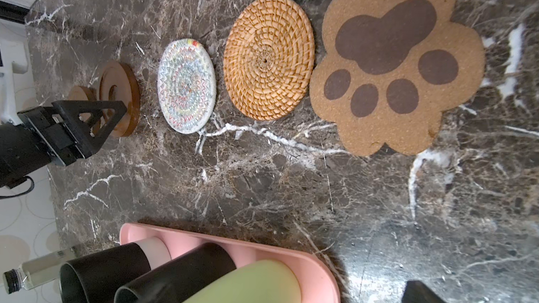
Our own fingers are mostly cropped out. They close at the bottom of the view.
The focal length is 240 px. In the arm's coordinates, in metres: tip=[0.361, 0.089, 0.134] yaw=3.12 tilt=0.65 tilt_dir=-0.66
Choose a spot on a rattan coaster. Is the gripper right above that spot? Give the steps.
Rattan coaster: at (269, 44)
Where the gripper would land: (364, 211)
Error right in the picture ≈ -0.089 m
Error up in the picture ≈ 0.138 m
Picture right, in the arm's axes = (cos(yaw), sin(yaw)) = (cos(3.12), sin(3.12)) = (-1.000, 0.022)
Picture up, in the arm's axes = (-sin(yaw), cos(yaw)) = (-0.022, -1.000)
Move = error right × picture right + error up × picture up = -0.089 × (-1.000, 0.022) + 0.138 × (-0.022, -1.000) = (0.086, -0.140) m
Target = tip + move = (0.361, 0.089) + (0.086, -0.140) = (0.447, -0.051) m
Length of the move = √(0.086² + (-0.140)²) = 0.164 m
Lined up (within 0.02 m)? 0.164 ≥ 0.02, so no
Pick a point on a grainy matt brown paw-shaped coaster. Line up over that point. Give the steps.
Grainy matt brown paw-shaped coaster: at (399, 69)
Where the gripper would land: (364, 211)
Error right in the picture ≈ 0.024 m
Error up in the picture ≈ 0.103 m
Picture right, in the arm's axes = (cos(yaw), sin(yaw)) = (cos(3.12), sin(3.12)) = (-1.000, 0.022)
Picture up, in the arm's axes = (-sin(yaw), cos(yaw)) = (-0.022, -1.000)
Move = error right × picture right + error up × picture up = 0.024 × (-1.000, 0.022) + 0.103 × (-0.022, -1.000) = (-0.026, -0.102) m
Target = tip + move = (0.361, 0.089) + (-0.026, -0.102) = (0.335, -0.013) m
Length of the move = √((-0.026)² + (-0.102)²) = 0.105 m
Lined up already (within 0.02 m)? 0.105 ≥ 0.02, so no
